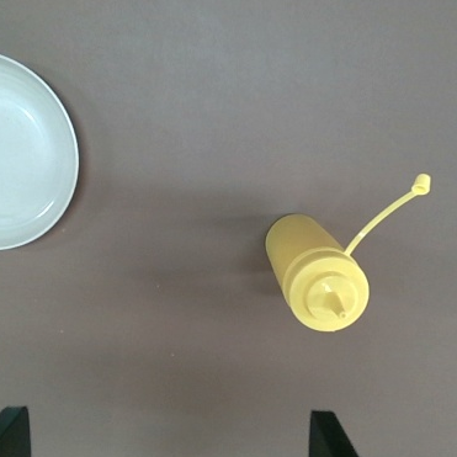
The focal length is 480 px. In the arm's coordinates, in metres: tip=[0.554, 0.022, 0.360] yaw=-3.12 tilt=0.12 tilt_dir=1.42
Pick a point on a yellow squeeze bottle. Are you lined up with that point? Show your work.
Yellow squeeze bottle: pixel (323, 283)
Where the gripper would land: (198, 224)
Offset right in the image: about 0.097 m
Offset up in the image: about -0.013 m
Image right, in the arm's axes = (cos(yaw), sin(yaw)) = (cos(-3.12), sin(-3.12)) = (-1.000, -0.022)
Image up, in the arm's axes = (-sin(yaw), cos(yaw)) = (0.022, -1.000)
Move = offset right * image right + offset up * image up = 0.097 * (-1.000, -0.022) + (-0.013) * (0.022, -1.000) = (-0.097, 0.011) m
New position = tip + move = (0.554, 0.022) + (-0.097, 0.011) = (0.457, 0.033) m
Distance to move = sqrt((-0.097)^2 + 0.011^2) = 0.098 m
Lined up (within 0.02 m)? 0.098 >= 0.02, so no
